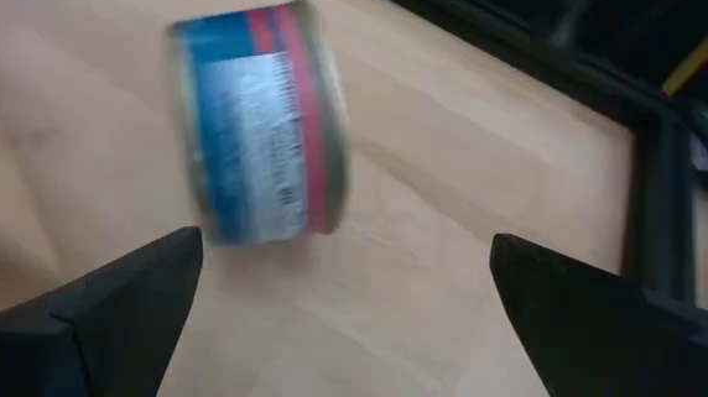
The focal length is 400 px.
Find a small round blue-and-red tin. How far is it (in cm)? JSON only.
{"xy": [260, 125], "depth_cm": 10.8}
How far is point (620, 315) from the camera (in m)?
0.07
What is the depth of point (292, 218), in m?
0.12
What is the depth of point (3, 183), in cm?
16.2
